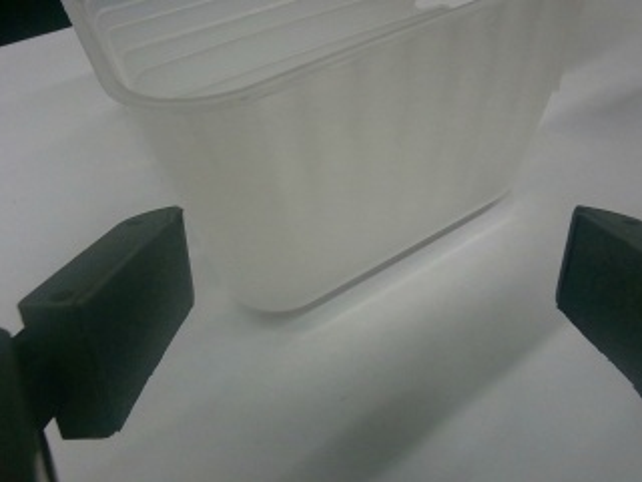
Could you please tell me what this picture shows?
A translucent white plastic container with ribbed sides stands on a white surface, with the dark jaws of a gripper in view on either side.
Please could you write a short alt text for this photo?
Frosted plastic bin on a white surface, seen between two dark gripper fingers.
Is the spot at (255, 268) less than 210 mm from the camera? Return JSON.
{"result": true}
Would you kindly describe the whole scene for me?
An open-topped, frosted plastic bin with rounded corners sits on a plain white surface, partly cut off by the top of the photo. Two dark gripper fingers reach in from the left and right edges, with nothing held between them. The lighting is soft, and faint shadows fall across the surface.
